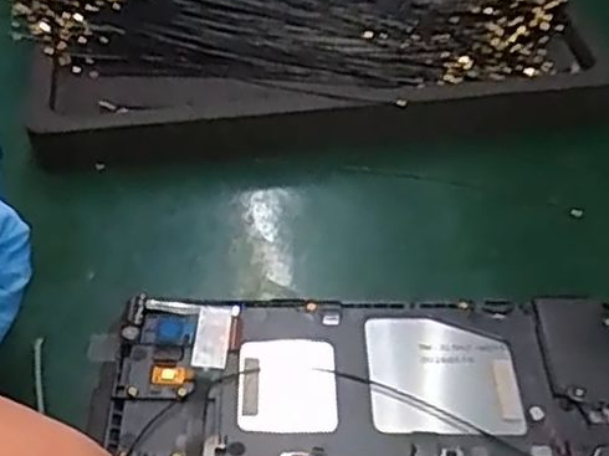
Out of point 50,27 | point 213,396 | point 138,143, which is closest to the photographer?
point 213,396

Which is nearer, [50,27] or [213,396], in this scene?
[213,396]

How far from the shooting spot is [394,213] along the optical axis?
34.8 cm

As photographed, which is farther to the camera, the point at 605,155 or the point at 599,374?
the point at 605,155

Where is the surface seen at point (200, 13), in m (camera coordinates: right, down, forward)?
(-0.049, -0.100, 0.396)

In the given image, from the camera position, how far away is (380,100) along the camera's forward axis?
35.2cm

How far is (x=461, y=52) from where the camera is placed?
0.371 metres

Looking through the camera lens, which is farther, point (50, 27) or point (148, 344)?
point (50, 27)

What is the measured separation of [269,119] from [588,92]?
12.4 centimetres

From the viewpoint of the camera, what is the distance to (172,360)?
0.253 m

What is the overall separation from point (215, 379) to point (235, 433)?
0.059ft

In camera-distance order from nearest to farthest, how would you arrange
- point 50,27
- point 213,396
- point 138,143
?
point 213,396 → point 138,143 → point 50,27

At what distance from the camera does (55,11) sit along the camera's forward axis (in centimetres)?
38.7

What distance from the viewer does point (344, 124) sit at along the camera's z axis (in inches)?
13.69

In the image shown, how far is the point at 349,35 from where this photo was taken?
1.256 ft

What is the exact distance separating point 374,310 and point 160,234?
0.336ft

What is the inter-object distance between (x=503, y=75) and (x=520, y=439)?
174 millimetres

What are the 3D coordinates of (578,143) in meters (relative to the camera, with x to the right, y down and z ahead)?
(0.106, -0.033, 0.350)

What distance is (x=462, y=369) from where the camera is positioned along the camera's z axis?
252 millimetres

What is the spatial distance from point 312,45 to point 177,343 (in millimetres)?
176

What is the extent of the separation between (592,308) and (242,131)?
152mm

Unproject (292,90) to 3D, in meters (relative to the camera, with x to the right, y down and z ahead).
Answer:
(-0.005, -0.058, 0.361)

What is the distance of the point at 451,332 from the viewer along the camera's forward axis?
0.860 feet
